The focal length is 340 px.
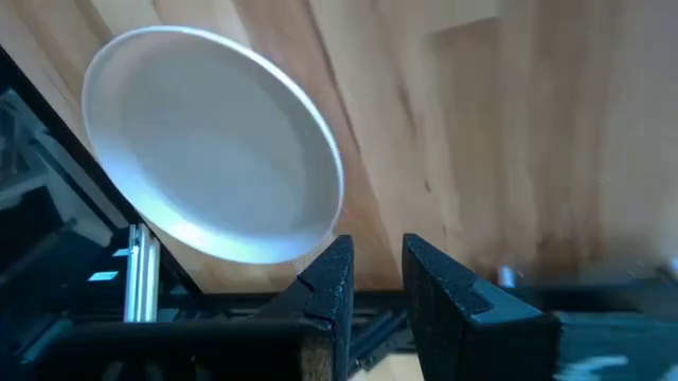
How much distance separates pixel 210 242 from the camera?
312 mm

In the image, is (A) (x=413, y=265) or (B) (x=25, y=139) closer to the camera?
(A) (x=413, y=265)

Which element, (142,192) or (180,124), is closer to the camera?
(180,124)

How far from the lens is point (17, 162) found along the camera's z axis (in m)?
0.322

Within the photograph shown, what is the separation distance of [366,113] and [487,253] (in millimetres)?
144

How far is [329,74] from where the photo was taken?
0.666ft

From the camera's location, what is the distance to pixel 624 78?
171mm

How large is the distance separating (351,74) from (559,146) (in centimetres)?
12.9

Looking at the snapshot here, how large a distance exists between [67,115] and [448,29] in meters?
0.291

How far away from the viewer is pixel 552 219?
23.0 centimetres

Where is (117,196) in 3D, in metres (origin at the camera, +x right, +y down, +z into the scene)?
(-0.211, 0.005, 0.315)

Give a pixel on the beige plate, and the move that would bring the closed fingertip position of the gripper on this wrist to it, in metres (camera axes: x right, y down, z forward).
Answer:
[211,159], offset (-0.114, -0.043, 0.154)

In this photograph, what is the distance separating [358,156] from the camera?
0.234 metres

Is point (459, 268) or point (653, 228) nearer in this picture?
point (459, 268)

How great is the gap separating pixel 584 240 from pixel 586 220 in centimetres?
1.9

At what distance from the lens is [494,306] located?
6.2 cm

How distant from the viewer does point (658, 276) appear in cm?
23.6

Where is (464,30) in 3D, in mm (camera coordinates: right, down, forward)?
(60, -82, 173)
